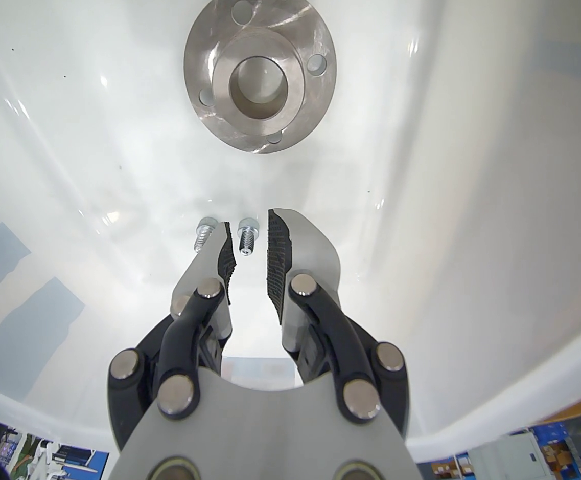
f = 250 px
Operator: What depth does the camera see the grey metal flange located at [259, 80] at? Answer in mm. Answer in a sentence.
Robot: The z-distance from the camera to the grey metal flange located at [259, 80] is 91 mm.
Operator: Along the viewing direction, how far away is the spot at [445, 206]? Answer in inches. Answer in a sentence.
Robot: The spot at [445, 206] has a depth from the camera of 5.3 in.
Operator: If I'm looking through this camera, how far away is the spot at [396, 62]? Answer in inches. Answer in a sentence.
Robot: The spot at [396, 62] is at a depth of 3.6 in.
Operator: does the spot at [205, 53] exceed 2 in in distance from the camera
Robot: Yes.
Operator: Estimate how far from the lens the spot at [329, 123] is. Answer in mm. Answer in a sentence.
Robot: The estimated depth of the spot at [329, 123] from the camera is 106 mm.
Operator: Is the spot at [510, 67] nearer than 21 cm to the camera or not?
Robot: Yes.
